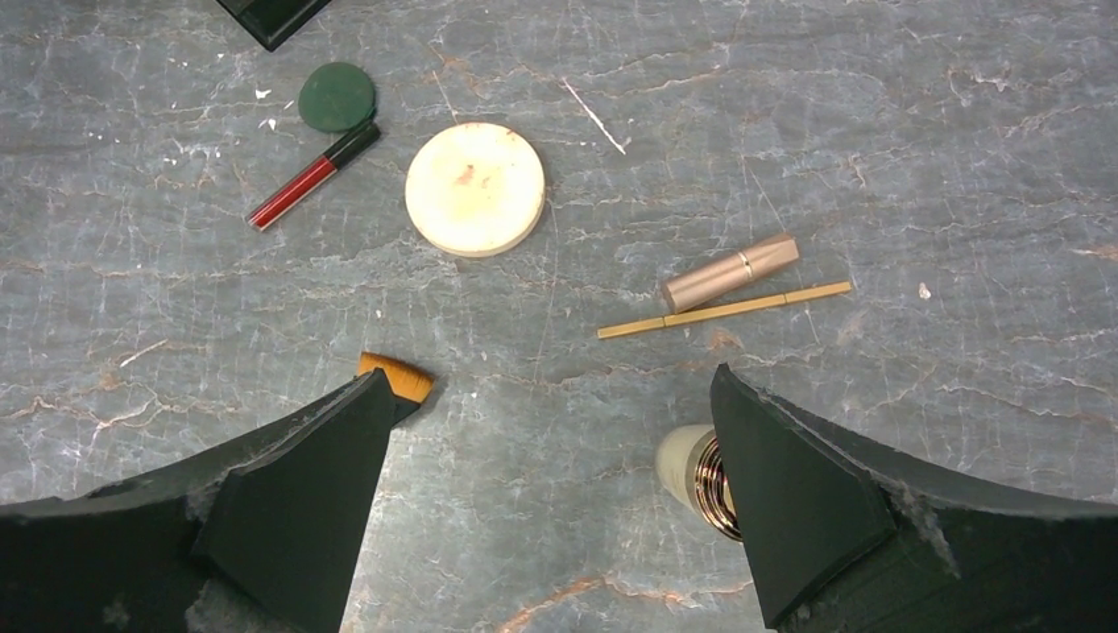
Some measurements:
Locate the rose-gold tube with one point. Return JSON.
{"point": [729, 273]}

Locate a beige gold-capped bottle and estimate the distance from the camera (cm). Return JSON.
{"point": [695, 472], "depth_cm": 20.3}

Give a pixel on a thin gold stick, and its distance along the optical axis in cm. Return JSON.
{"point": [723, 310], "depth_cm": 34.0}

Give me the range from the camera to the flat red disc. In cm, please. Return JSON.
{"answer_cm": null}

